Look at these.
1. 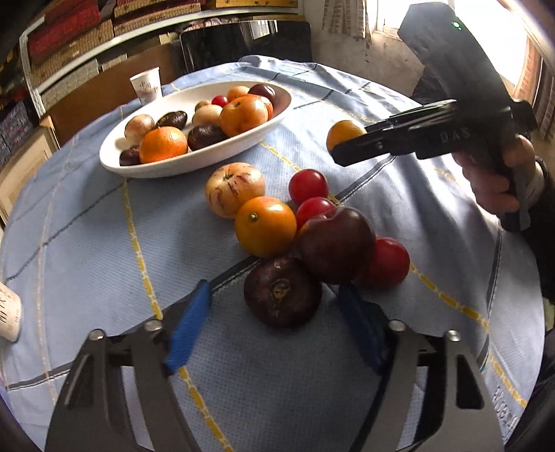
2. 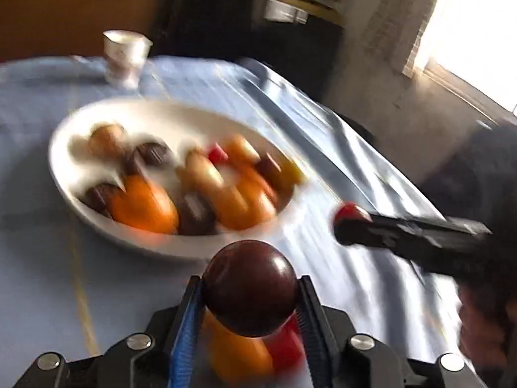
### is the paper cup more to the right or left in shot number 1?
left

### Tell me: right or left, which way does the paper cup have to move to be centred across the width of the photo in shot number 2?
right

